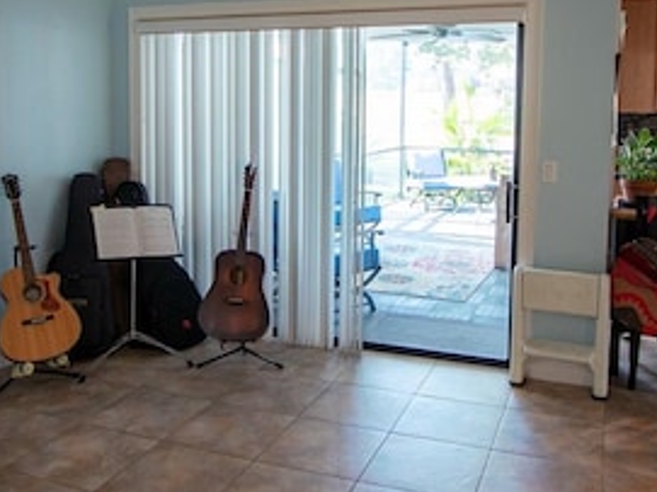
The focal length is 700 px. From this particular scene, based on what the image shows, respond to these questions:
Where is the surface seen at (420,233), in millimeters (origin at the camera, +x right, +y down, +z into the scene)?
(982, -163, 7500)

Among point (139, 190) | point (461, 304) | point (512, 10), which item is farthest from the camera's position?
point (461, 304)

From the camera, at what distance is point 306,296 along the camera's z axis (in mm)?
4338

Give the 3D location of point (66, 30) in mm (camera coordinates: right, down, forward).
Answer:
(-1549, -1289, 4056)

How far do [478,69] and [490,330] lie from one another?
400cm

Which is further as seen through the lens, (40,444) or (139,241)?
(139,241)

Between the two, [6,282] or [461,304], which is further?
[461,304]

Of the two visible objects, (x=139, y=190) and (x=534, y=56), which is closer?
(x=534, y=56)

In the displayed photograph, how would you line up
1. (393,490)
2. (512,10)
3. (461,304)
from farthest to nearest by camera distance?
(461,304) → (512,10) → (393,490)

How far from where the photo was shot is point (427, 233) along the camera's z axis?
7499mm

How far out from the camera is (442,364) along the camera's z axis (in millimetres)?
4089

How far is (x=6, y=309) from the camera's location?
3.78 meters

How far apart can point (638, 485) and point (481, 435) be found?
2.20 ft

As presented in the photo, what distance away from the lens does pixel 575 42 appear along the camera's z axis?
134 inches

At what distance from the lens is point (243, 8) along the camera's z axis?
13.1 feet

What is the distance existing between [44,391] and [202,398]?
82 centimetres

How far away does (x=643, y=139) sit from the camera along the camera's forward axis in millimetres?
4680

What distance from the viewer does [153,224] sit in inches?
160

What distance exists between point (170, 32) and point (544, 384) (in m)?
2.96

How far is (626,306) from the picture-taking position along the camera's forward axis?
3.58m

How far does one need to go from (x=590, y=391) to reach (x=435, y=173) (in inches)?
187

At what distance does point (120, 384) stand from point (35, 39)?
76.5 inches

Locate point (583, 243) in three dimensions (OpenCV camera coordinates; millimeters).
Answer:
(1310, -29, 3624)
